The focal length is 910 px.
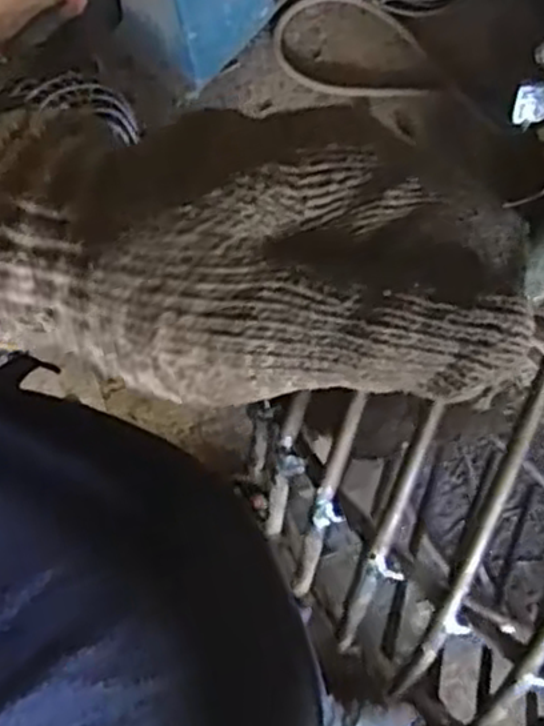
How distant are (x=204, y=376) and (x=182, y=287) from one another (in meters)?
0.021

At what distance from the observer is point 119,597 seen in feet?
0.908

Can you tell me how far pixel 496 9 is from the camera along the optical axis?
4.700 feet

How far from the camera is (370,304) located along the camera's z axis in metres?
0.197

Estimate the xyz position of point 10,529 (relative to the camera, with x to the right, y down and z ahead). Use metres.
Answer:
(-0.073, 0.046, 0.266)

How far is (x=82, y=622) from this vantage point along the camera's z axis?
265mm

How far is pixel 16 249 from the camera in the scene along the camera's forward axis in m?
0.223

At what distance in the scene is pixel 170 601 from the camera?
29.1 centimetres

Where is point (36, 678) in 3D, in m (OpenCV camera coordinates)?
(-0.060, 0.081, 0.249)

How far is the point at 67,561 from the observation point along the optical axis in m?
0.272

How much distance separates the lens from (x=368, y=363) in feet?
0.654

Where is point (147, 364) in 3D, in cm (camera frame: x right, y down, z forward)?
(-2.8, 0.0, 21.4)

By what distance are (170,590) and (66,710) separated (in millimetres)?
51

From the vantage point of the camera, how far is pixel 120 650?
0.268m
